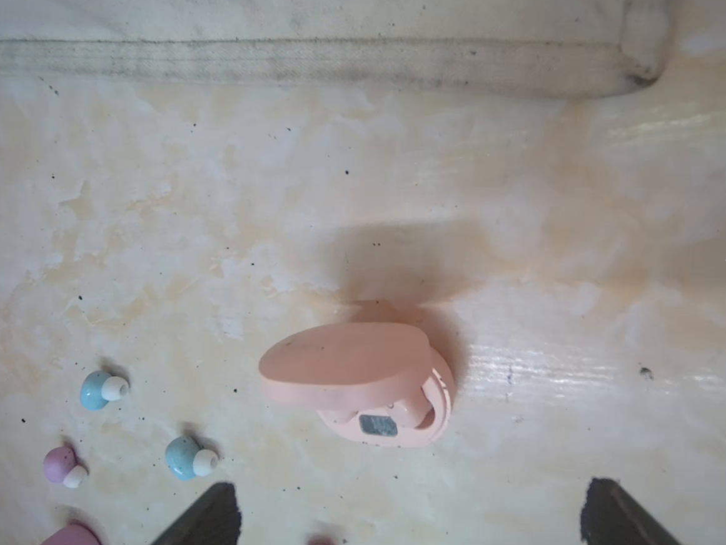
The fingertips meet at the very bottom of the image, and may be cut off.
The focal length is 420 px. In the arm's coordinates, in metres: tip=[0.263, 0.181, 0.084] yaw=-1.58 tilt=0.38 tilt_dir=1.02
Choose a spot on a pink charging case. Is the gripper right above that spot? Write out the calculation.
Pink charging case: pixel (364, 387)
Spot straight below the gripper: (472, 357)
Gap right in the image ≈ -0.022 m
Gap up in the image ≈ 0.012 m, after correcting for the viewing angle (in raw pixels, the point is below the landing spot)
Image right, in the arm's axes = (cos(yaw), sin(yaw)) = (cos(-1.58), sin(-1.58)) = (-0.009, -1.000)
Image up, in the arm's axes = (-sin(yaw), cos(yaw)) = (1.000, -0.009)
Move = gap right × image right + gap up × image up = -0.022 × (-0.009, -1.000) + 0.012 × (1.000, -0.009) = (0.012, 0.022) m
Target = tip + move = (0.263, 0.181) + (0.012, 0.022) = (0.275, 0.203) m
Distance to move = √(0.012² + 0.022²) = 0.025 m
Lined up (within 0.02 m)? 0.025 ≥ 0.02, so no
